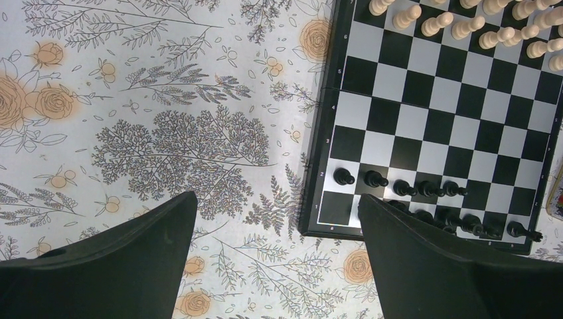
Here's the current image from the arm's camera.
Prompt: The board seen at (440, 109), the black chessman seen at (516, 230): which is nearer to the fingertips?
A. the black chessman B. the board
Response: B

